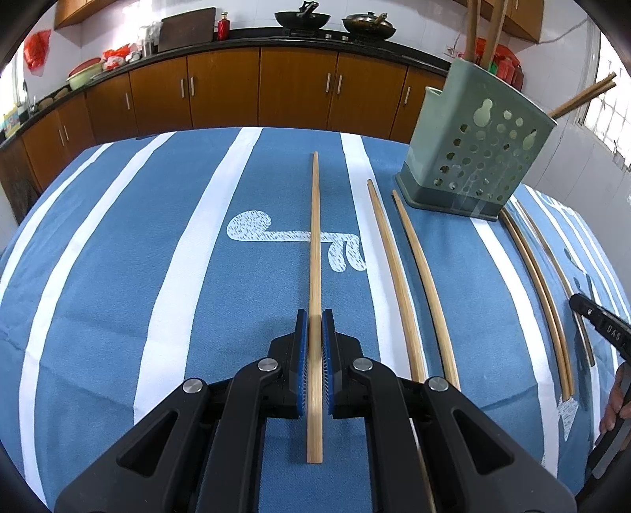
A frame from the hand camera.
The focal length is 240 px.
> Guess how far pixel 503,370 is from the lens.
About 4.5 in.
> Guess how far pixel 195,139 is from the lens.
About 10.2 in.
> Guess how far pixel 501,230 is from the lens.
About 8.5 in.
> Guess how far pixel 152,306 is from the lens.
About 4.8 in.
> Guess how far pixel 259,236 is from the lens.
About 6.6 in.
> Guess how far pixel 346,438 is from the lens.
About 3.6 in.
